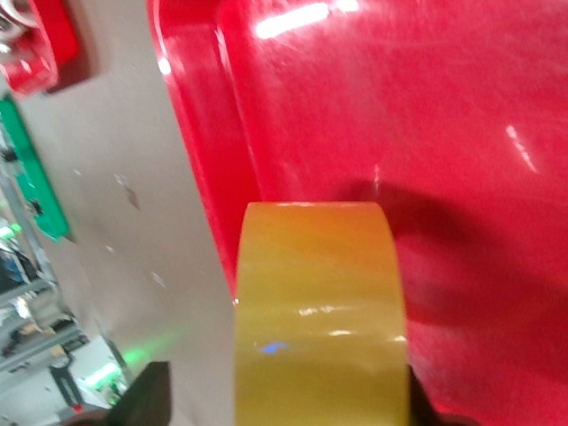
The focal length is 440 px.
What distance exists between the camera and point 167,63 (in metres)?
0.24

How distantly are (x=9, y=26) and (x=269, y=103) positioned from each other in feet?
1.55

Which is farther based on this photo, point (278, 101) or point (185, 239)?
point (185, 239)

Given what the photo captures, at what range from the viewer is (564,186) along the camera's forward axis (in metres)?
0.13

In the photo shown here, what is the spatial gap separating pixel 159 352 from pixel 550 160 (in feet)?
2.33

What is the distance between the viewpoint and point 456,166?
15.5cm

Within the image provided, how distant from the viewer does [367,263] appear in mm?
126

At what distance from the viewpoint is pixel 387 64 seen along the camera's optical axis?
0.534 ft

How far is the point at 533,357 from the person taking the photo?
157 mm

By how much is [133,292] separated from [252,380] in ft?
2.09

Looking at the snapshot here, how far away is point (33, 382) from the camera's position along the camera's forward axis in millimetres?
1087

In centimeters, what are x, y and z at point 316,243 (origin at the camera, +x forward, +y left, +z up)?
(13.2, -1.0, -0.9)

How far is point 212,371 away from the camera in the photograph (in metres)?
0.52

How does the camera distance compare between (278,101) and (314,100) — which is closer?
(314,100)

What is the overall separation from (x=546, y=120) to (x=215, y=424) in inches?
24.08

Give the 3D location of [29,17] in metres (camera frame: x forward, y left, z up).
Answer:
(0.426, 0.238, 0.184)

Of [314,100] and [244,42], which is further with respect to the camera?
[244,42]

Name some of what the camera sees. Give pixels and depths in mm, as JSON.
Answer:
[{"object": "tray", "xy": [514, 118], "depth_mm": 132}, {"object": "tape", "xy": [317, 286], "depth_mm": 123}]
